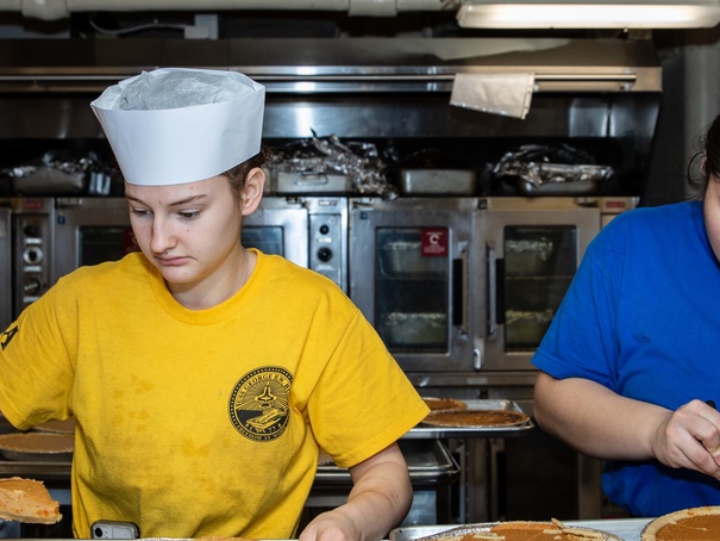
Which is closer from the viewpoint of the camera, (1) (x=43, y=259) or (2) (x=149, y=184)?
(2) (x=149, y=184)

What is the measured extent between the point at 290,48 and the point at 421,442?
8.10 feet

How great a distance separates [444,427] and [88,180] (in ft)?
8.59

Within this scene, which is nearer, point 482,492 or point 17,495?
point 17,495

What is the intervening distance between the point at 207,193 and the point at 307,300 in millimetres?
288

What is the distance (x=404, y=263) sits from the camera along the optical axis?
5.22 metres

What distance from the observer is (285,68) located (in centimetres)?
512

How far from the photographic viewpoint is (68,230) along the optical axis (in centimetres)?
516

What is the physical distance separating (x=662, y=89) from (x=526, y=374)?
1632 mm

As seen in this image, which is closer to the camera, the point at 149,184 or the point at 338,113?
the point at 149,184

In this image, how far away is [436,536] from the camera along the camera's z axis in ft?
5.62

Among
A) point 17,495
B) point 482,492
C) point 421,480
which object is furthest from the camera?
point 482,492

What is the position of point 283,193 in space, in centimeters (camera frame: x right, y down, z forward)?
(-38, -38, 514)

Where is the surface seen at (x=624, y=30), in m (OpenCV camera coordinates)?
(1.40, -1.27, 5.47)

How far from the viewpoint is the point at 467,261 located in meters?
5.11

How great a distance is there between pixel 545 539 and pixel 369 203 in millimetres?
3555

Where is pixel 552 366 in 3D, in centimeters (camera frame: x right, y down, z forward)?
(37, 18, 195)

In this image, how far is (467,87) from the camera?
503 cm

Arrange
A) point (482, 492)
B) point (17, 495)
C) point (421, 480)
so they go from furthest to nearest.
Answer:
point (482, 492), point (421, 480), point (17, 495)

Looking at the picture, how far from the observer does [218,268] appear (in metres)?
1.84

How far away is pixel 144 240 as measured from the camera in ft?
5.59

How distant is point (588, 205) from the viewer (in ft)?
16.7

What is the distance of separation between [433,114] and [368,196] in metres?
0.65
